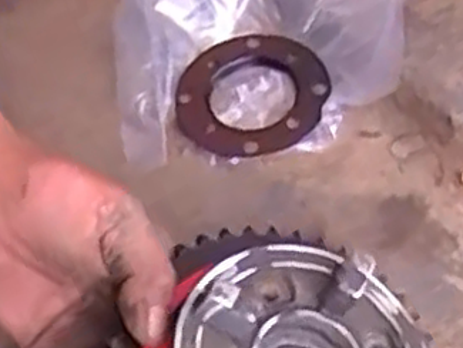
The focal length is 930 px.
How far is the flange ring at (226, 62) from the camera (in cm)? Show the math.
Edges: (174, 95), (330, 94)
Real size ~ 10.5 cm
Size in the image = sqrt((330 - 174)**2 + (95 - 94)**2) = 156 px
Depth = focal length * real size / size in the image = 930 * 10.5 / 156 = 62.6 cm
